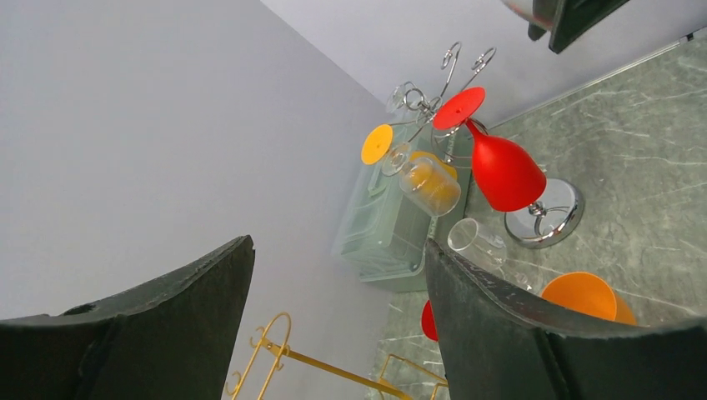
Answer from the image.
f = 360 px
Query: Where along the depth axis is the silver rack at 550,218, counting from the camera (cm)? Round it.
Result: That's 65cm.
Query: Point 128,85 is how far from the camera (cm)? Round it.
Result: Depth: 69cm.
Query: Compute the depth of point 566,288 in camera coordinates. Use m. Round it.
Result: 0.43m, roughly.
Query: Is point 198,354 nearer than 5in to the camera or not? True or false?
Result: true
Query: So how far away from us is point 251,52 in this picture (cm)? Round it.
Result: 86cm or so.
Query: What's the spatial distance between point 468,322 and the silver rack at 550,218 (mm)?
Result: My estimate is 648mm.
